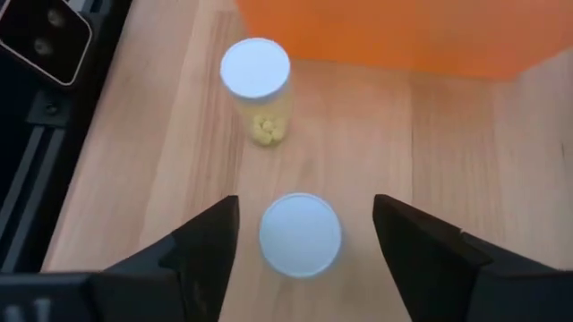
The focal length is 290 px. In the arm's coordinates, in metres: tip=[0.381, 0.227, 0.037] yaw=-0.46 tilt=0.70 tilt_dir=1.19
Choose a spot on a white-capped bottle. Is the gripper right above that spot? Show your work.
White-capped bottle: pixel (301, 234)
Going straight down, the gripper lands at: (314, 211)
Error right in the picture ≈ -0.005 m
Error up in the picture ≈ -0.010 m
Picture right, in the arm's axes = (cos(yaw), sin(yaw)) = (cos(-0.46), sin(-0.46)) = (0.896, -0.444)
Picture up, in the arm's axes = (-sin(yaw), cos(yaw)) = (0.444, 0.896)
Move = error right · picture right + error up · picture up = -0.005 · (0.896, -0.444) + (-0.010) · (0.444, 0.896) = (-0.009, -0.007) m
New position = tip + move = (0.381, 0.227) + (-0.009, -0.007) = (0.372, 0.220) m
Length of the move = √((-0.009)² + (-0.007)²) = 0.011 m
Lined up (within 0.02 m)? 0.011 < 0.02, so yes
